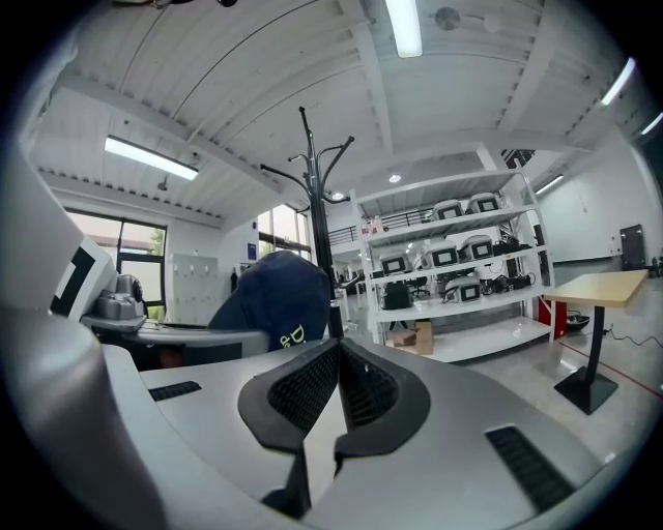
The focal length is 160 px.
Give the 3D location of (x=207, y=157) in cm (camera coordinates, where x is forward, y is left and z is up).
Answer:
(145.9, 171.8, 140.4)

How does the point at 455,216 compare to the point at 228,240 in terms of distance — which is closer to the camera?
the point at 455,216

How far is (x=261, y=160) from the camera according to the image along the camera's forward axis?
185.5cm

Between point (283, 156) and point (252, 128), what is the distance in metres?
0.609

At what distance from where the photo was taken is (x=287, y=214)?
5.981 meters

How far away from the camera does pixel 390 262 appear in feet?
5.184

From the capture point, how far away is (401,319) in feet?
4.275

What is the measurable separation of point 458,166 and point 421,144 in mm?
3355

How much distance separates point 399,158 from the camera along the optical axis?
1.871 metres

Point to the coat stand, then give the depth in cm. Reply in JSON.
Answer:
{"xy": [317, 207], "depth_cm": 51.7}

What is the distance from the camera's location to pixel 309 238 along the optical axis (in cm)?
719.1

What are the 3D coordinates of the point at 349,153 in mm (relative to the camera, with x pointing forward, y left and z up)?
(2042, -166, 1649)

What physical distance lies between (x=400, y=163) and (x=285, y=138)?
160.5cm

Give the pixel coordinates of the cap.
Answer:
(270,301)

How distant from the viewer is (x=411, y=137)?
1.743 meters

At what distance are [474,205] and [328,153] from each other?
6.476 feet

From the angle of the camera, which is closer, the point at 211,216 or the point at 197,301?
the point at 197,301

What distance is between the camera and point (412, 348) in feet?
4.643

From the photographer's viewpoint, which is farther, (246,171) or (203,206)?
(203,206)
